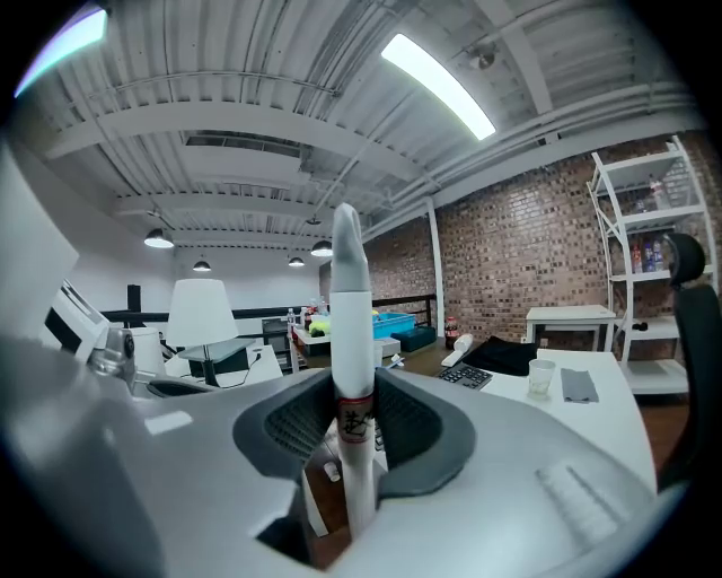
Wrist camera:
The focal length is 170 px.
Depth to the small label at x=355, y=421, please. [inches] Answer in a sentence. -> The camera is separated from the small label at x=355, y=421 by 3.3 inches.
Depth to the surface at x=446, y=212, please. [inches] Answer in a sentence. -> The camera is separated from the surface at x=446, y=212 by 94.1 inches.
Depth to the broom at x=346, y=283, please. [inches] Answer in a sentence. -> The camera is separated from the broom at x=346, y=283 by 3.3 inches.
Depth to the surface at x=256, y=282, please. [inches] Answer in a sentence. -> The camera is separated from the surface at x=256, y=282 by 184.3 inches.
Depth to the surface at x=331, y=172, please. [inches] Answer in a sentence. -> The camera is separated from the surface at x=331, y=172 by 90.7 inches.
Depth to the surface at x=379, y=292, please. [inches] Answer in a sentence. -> The camera is separated from the surface at x=379, y=292 by 150.2 inches.
